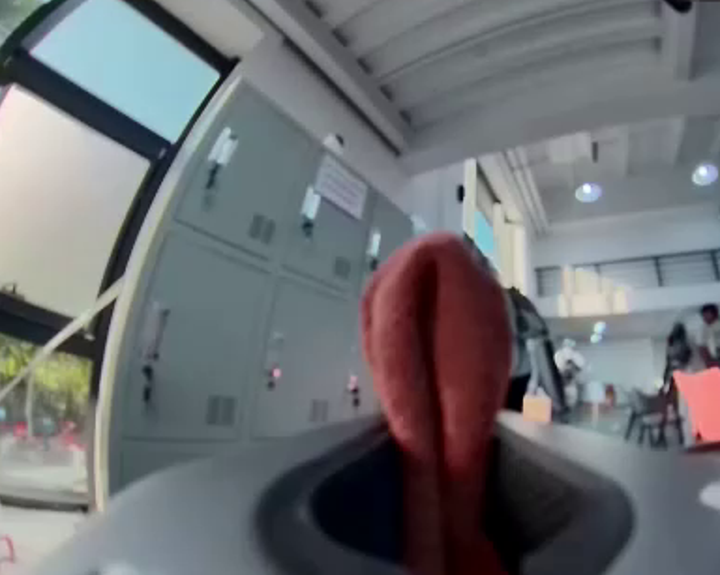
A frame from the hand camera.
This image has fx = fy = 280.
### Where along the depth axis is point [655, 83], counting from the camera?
roughly 758 millimeters

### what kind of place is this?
it looks like a bright indoor space with big windows and a high ceiling.

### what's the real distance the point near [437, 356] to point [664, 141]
roughly 6604 millimeters

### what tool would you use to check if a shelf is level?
a spirit level

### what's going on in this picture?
a soft-looking red thing sticks up from an opening in a grey surface, with grey lockers behind it and a bright, open room with people off to the right.

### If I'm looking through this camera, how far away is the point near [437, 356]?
roughly 87 millimeters

